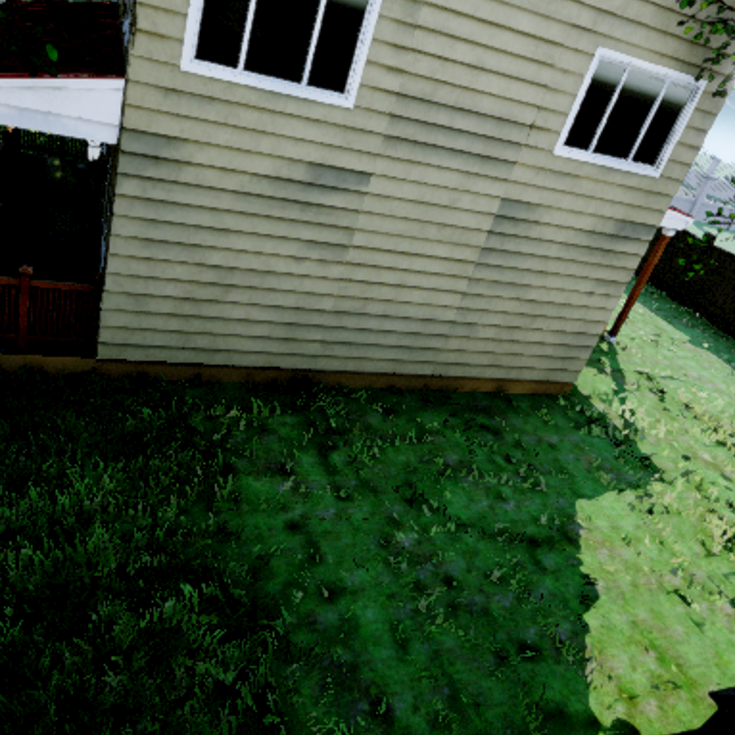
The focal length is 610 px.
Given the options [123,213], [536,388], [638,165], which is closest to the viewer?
[123,213]

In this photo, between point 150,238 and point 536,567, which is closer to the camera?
point 150,238

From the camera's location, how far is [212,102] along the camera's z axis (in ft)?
20.9

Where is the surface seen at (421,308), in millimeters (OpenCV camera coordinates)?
(774, -904, 9077)

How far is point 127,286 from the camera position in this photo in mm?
7283

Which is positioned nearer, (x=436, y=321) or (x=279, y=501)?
(x=279, y=501)

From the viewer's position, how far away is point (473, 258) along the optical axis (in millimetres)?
8860

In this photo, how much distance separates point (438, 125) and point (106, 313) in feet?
15.6

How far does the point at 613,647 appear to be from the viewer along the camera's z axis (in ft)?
22.6

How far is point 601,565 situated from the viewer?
26.0 ft

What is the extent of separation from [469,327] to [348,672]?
5.43 m

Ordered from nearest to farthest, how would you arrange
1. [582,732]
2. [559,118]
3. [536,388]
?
1. [582,732]
2. [559,118]
3. [536,388]

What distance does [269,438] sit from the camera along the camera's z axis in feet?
26.1

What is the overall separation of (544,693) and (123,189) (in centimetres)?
659

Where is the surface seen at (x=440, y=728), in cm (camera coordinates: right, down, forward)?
(59, 301, 557)

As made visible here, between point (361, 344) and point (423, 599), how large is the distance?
377cm

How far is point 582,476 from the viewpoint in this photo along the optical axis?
938 centimetres

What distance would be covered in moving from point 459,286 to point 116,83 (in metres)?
5.34

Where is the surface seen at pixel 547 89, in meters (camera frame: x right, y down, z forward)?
(2.30, -3.58, 7.71)

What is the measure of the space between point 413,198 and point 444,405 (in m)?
3.45

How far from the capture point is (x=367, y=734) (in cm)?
532

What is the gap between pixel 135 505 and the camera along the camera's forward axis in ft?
21.0

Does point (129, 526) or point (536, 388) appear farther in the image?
point (536, 388)
